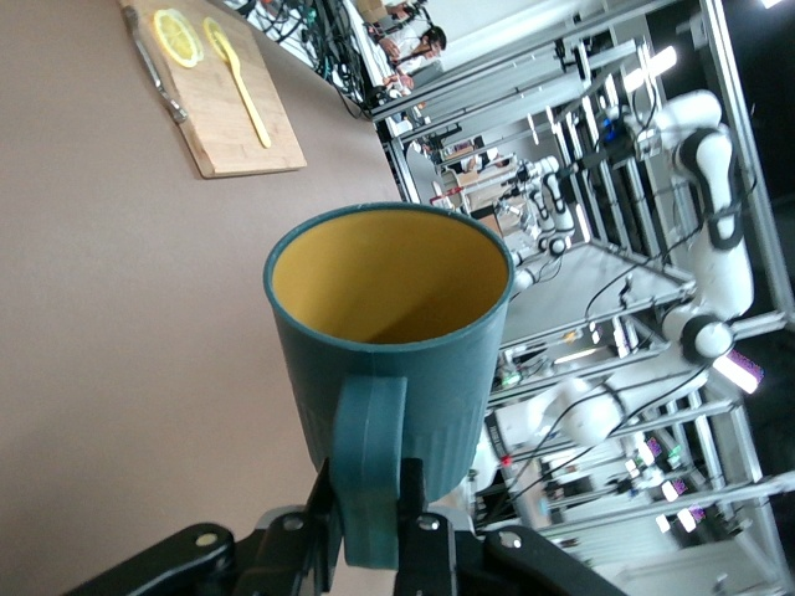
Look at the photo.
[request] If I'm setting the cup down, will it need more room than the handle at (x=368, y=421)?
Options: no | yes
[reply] yes
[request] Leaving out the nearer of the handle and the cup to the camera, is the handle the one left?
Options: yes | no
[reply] no
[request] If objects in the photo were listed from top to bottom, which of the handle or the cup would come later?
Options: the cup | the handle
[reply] the handle
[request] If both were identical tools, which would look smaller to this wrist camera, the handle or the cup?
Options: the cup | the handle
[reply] the cup
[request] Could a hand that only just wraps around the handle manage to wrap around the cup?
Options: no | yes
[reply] no
